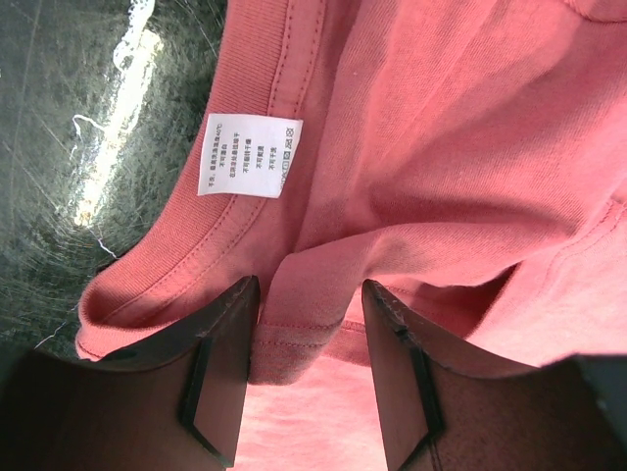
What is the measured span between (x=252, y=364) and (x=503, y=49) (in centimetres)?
13.1

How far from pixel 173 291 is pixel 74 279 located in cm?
3.8

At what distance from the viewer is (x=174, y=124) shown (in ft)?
0.409

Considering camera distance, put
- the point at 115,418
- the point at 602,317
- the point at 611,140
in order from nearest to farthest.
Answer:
the point at 115,418, the point at 611,140, the point at 602,317

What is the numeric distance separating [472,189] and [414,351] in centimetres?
7.0

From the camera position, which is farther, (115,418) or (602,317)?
(602,317)

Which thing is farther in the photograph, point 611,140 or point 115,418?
point 611,140

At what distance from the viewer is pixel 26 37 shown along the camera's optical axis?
107mm

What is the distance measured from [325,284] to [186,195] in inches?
2.25

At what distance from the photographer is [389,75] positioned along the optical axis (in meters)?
0.115

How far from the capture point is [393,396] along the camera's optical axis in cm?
9.4

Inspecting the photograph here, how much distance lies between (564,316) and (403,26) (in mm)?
158

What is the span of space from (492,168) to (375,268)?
5.2 cm

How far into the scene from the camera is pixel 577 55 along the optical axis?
0.373 ft

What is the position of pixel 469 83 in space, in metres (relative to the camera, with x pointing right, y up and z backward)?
(0.050, 0.050, -0.122)

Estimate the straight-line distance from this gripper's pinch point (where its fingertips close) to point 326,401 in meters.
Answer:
0.084

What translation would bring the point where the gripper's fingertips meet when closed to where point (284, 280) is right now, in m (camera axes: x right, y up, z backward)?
(-0.009, 0.005, 0.012)

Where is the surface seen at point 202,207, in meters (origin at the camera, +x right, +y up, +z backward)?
(-0.040, 0.011, -0.135)

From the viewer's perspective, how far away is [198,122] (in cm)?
12.5

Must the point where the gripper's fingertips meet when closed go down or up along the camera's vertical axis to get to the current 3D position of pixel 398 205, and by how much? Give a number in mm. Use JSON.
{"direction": "up", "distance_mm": 31}

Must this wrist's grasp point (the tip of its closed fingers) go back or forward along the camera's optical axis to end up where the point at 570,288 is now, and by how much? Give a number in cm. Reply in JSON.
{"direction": "forward", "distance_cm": 2.1}

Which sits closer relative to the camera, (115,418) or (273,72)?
(115,418)

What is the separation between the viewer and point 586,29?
0.113 m

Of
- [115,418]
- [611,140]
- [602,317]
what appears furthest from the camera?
[602,317]

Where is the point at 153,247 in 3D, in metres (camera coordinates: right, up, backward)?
(-0.059, -0.003, -0.139)

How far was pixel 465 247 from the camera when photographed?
13.0 centimetres

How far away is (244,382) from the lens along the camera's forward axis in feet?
0.401
